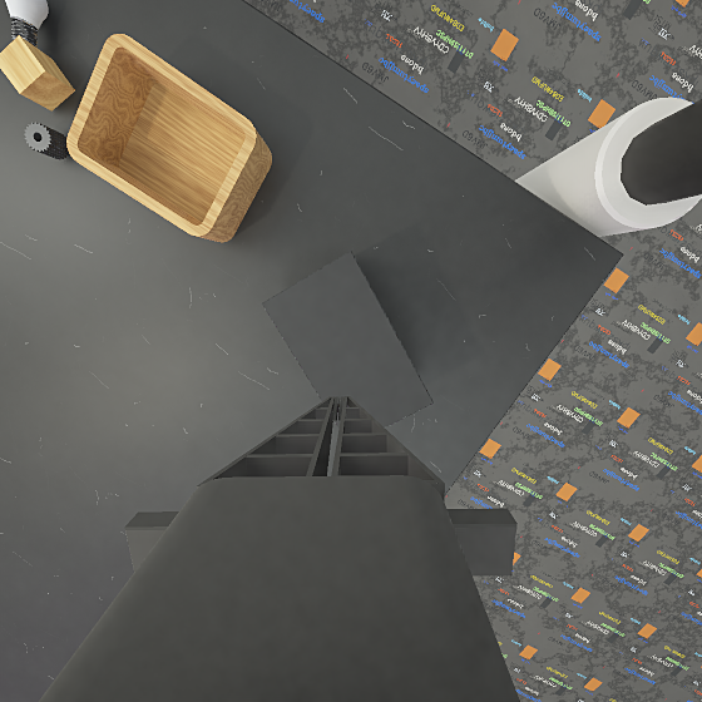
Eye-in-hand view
### how far till the fingertips are even with the block located at (x=34, y=74)
Measure in inches. Round it. Digits only.
4

### what's the forward distance to the box located at (x=347, y=341) from the fingertips along the gripper's pointing direction
Measure in inches. Round it. Digits only.
3

### gripper-frame offset to the tray located at (x=168, y=142)? Measure in inches. Round it. Digits only. Count right and down and forward as positive.
[-6, -6, +5]

### What's the left-right and up-down distance between where the gripper is pointing and the bulb located at (x=26, y=18)? Measure in inches. Round it. Digits only. Positive means right and down.
[-9, -9]

### can u tell if the gear located at (x=47, y=141) is left or right of gripper
left

### Relative to the gripper's current aim, how far over and up or down is the surface at (x=405, y=282)? Measure in inches. Round it. Digits only. Count right and down as positive.
[+2, -2]

